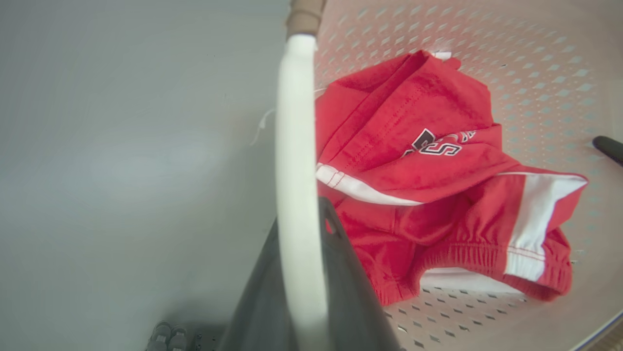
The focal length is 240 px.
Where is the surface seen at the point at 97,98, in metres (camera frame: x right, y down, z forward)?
(-0.281, -0.117, 0.298)

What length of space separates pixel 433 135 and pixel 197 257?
1.091 feet

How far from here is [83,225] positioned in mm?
303

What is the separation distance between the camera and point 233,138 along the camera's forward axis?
349mm

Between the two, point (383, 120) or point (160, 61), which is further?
point (160, 61)

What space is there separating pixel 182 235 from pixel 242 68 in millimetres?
259

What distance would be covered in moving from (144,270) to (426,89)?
0.400m

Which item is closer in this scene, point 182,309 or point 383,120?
point 383,120

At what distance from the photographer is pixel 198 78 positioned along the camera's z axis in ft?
1.113

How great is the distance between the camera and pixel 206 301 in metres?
0.340

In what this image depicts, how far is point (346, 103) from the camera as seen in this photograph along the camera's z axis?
187 mm

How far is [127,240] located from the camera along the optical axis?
31.9 centimetres

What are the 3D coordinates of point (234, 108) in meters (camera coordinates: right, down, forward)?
(-0.114, -0.116, 0.351)

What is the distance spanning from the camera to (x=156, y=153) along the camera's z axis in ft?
1.077

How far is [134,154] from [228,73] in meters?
0.175

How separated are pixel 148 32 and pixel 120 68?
61 millimetres

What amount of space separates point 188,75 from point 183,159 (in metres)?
0.120

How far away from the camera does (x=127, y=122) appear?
1.026 ft

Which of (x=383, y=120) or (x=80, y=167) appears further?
(x=80, y=167)

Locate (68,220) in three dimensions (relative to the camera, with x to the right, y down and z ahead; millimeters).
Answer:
(-319, 42, 297)

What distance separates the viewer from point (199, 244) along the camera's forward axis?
339mm
